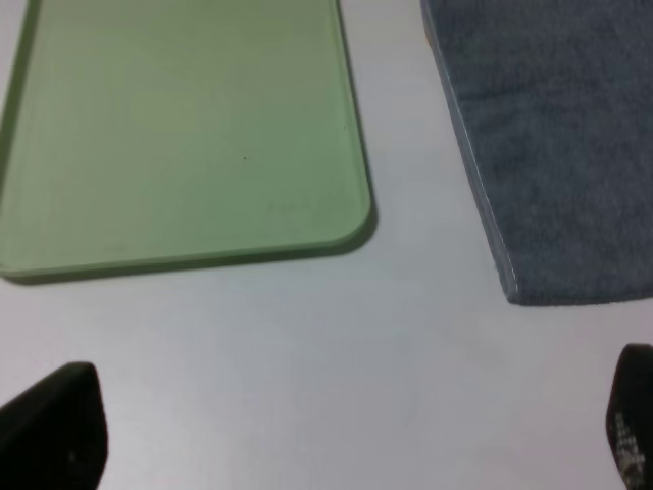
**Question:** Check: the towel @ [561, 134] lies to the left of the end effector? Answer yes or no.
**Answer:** no

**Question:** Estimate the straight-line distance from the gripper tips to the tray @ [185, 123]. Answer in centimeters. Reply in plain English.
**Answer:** From the fingertips, the distance to the tray @ [185, 123] comes to 38.2 cm.

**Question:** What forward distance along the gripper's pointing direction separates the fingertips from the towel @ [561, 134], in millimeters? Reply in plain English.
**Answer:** In the gripper's forward direction, the gap from the tips to the towel @ [561, 134] measures 348 mm.

